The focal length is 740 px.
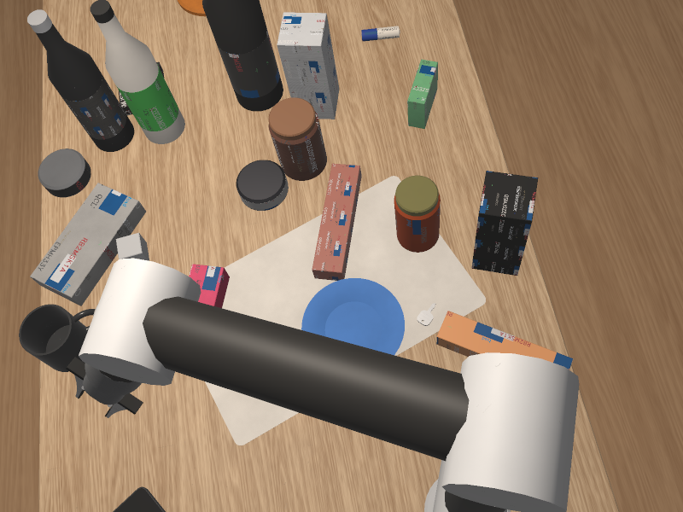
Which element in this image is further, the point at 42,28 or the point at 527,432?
the point at 42,28

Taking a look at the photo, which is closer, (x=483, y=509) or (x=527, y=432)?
(x=527, y=432)

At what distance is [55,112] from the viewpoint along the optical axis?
1404 millimetres

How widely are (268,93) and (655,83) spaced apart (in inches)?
49.47

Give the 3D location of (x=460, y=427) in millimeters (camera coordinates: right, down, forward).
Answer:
(85, 122, 529)

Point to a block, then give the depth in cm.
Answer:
[132, 247], 121.4 cm

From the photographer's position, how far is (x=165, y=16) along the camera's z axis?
1.480 metres

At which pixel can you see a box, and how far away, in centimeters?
(504,222), 102.1 centimeters

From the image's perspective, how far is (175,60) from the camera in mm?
1428

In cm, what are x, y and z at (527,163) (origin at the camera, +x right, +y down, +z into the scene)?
(49.7, -24.8, 199.3)

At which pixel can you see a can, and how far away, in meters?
(64, 172), 1.298 meters

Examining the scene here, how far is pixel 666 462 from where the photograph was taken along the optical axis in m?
1.633

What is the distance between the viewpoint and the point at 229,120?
53.27 inches

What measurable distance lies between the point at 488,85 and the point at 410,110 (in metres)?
0.932

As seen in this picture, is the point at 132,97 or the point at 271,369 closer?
the point at 271,369

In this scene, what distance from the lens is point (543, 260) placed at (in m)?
1.868

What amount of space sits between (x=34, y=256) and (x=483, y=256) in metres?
1.384

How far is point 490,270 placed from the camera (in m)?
1.171

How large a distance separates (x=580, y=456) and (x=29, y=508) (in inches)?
51.42

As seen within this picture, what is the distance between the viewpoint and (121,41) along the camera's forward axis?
1.141 metres

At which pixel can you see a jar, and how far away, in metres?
[297,138], 1.168 metres
